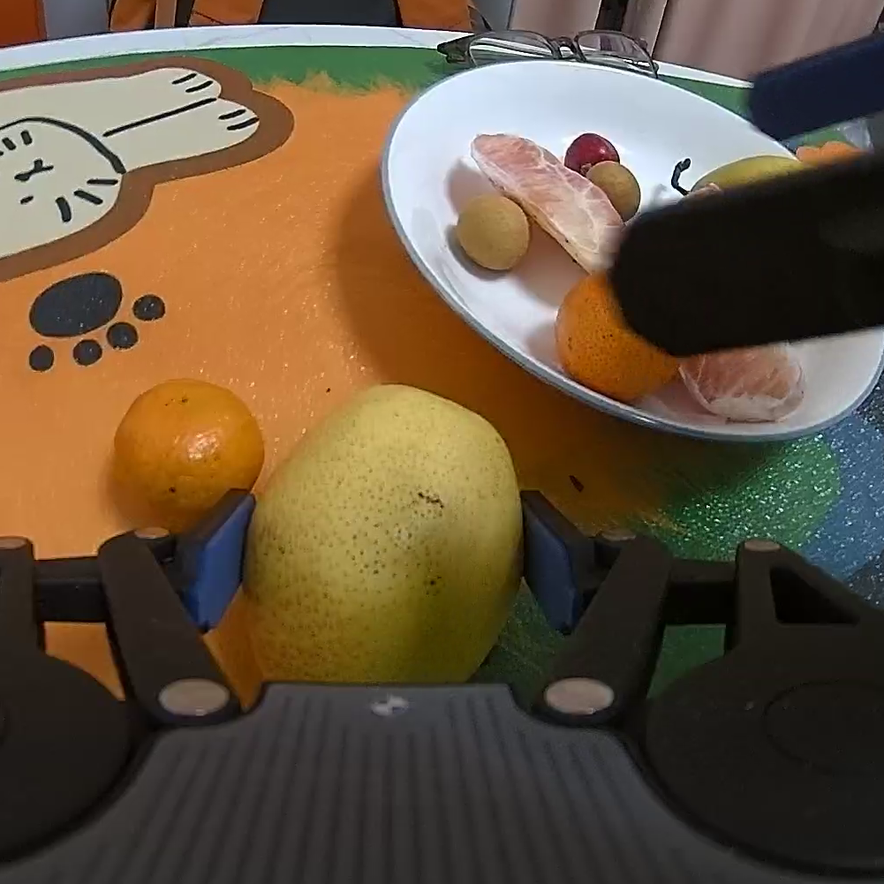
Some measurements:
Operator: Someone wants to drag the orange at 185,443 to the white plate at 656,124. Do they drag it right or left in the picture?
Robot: right
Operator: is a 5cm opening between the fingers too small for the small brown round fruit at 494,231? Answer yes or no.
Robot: no
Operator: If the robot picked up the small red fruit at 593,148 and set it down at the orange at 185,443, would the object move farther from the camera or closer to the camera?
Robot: closer
